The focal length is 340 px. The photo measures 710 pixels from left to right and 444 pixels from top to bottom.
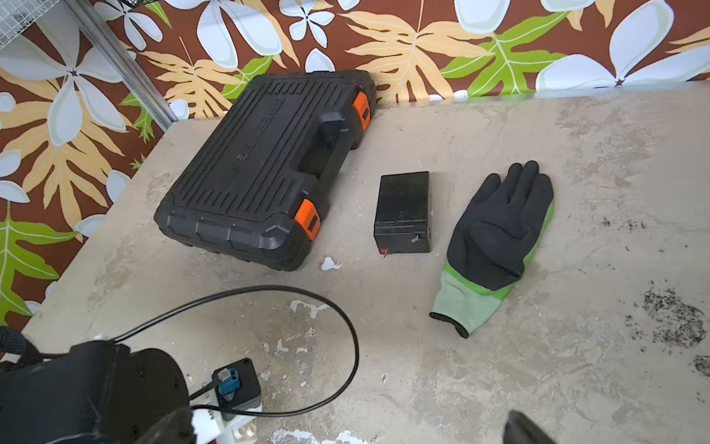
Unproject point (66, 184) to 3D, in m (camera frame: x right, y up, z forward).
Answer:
(-0.608, 0.073, 0.688)

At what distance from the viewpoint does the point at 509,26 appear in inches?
21.24

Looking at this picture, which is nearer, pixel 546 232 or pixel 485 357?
pixel 485 357

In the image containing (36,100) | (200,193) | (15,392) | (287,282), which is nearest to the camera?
(15,392)

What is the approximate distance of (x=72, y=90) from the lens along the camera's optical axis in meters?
0.70

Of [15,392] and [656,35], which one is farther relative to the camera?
[656,35]

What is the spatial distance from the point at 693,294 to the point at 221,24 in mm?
798

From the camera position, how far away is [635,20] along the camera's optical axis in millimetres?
497

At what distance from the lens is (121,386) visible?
15.3cm

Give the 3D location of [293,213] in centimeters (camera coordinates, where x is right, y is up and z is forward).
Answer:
(-8.7, 1.0, 46.8)

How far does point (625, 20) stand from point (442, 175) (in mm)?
311

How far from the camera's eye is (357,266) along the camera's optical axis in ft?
1.56

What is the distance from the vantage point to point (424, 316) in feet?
1.35

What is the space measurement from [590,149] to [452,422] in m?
0.39

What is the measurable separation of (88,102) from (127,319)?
48.5 centimetres

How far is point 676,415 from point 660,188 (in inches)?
9.74

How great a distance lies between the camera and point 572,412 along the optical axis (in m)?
0.32

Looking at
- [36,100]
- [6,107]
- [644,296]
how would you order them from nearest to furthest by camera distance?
[644,296] < [6,107] < [36,100]

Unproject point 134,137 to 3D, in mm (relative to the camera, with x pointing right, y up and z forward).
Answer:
(-552, 194, 828)

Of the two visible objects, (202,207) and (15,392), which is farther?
(202,207)

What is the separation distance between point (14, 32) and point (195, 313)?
461mm

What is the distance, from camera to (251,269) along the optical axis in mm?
524

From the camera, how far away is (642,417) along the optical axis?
0.31 metres
